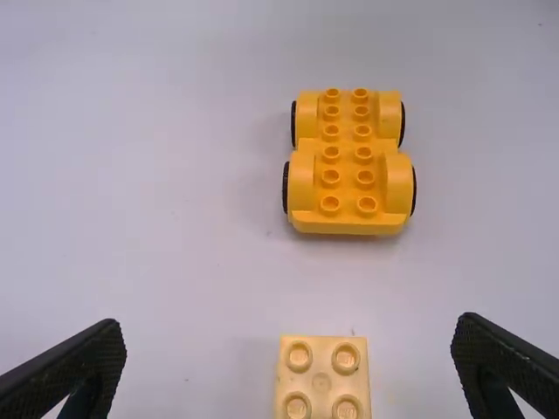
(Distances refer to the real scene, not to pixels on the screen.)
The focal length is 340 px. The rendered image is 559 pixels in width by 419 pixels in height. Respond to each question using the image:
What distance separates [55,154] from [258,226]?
14.7 cm

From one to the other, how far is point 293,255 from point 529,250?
0.365 feet

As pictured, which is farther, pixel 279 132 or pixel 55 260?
pixel 279 132

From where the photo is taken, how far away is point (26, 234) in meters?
0.182

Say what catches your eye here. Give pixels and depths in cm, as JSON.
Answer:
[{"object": "studded block", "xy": [322, 382], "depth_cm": 11.2}]

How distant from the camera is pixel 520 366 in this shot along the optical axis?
0.069 metres

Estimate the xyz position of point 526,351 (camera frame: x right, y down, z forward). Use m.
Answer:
(0.049, 0.029, 0.070)

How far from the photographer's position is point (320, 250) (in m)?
0.166

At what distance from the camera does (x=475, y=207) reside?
17.4cm

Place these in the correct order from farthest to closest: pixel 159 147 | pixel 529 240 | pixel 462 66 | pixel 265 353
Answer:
1. pixel 462 66
2. pixel 159 147
3. pixel 529 240
4. pixel 265 353

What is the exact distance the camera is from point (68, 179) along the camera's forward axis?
0.669 ft

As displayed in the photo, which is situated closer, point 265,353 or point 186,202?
point 265,353

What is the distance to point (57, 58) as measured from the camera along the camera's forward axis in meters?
0.287

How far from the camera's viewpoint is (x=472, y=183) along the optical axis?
0.601 ft

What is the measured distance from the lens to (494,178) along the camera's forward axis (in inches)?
7.25

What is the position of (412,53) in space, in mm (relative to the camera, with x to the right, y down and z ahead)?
(96, -121, 258)

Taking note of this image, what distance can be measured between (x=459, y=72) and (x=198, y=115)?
0.186 m

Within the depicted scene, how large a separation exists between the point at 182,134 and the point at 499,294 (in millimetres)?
196
